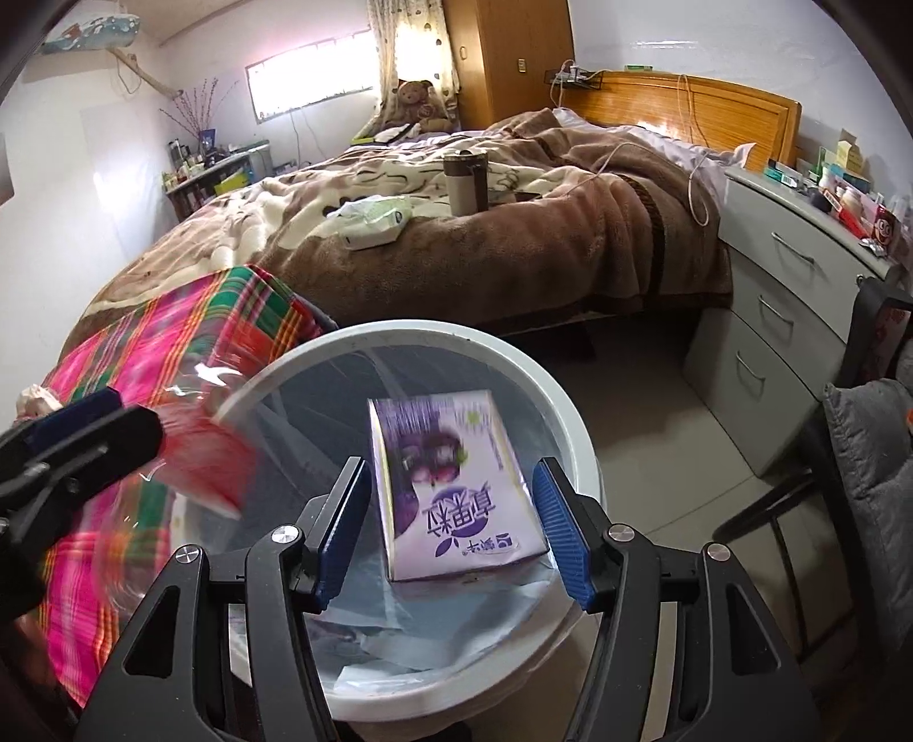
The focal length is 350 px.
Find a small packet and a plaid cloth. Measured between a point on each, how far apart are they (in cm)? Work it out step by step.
Small packet: pixel (457, 508), depth: about 10.4 cm
Plaid cloth: pixel (239, 315), depth: about 34.2 cm
Difference in the image plane: about 26.3 cm
Depth difference = 34.2 - 10.4 = 23.8 cm
Total distance = sqrt(difference in the image plane^2 + depth difference^2) = sqrt(26.3^2 + 23.8^2) = 35.5 cm
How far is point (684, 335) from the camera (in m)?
0.839
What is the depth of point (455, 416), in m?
0.126
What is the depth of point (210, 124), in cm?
163.0
